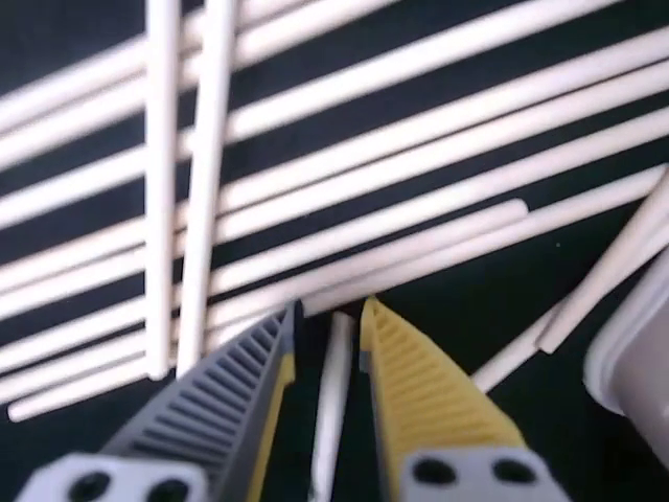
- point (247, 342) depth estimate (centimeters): 11
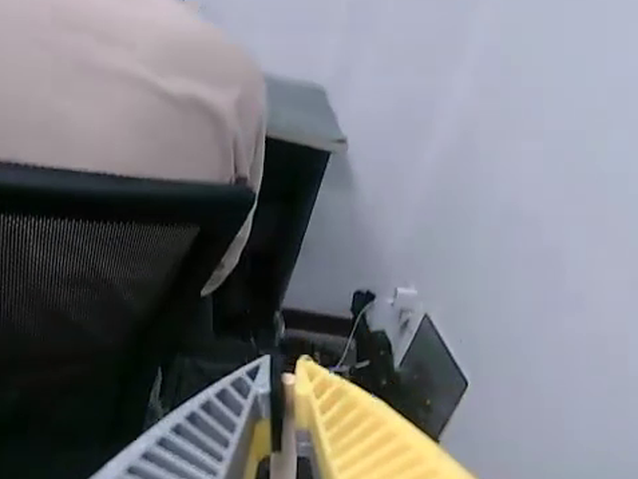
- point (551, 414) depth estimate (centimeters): 118
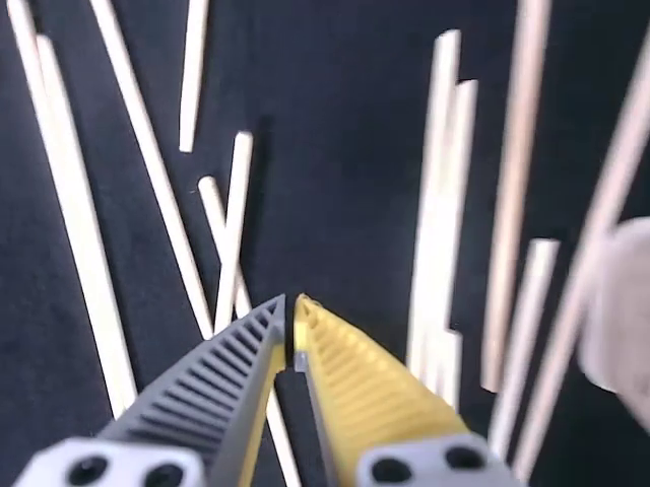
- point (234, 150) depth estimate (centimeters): 16
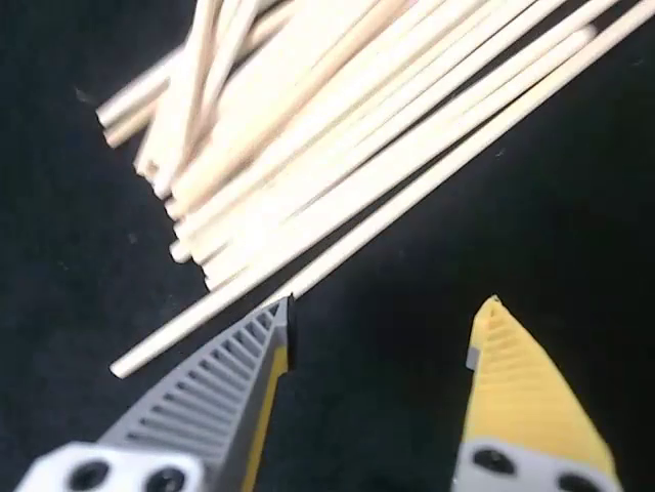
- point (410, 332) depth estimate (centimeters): 16
